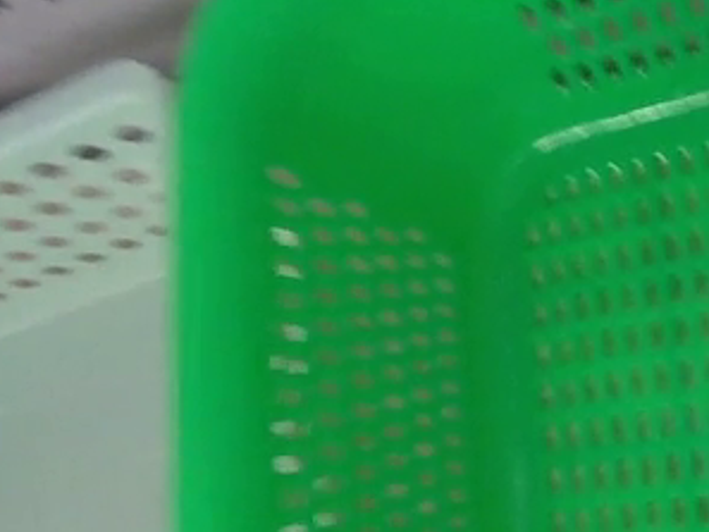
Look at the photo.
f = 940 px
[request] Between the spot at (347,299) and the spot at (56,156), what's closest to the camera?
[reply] The spot at (347,299)
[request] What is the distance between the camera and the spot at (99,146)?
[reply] About 0.269 meters
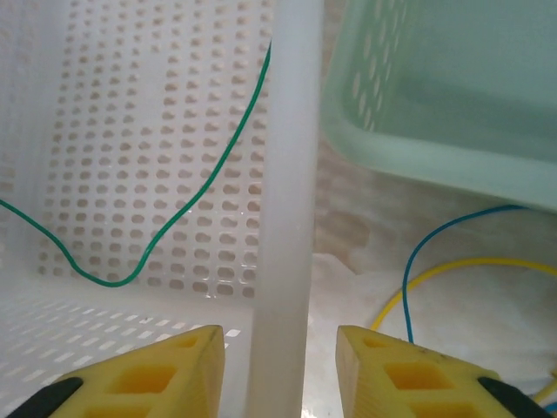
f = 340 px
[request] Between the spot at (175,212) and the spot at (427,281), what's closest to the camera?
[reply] The spot at (427,281)
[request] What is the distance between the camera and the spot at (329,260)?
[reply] About 0.182 meters
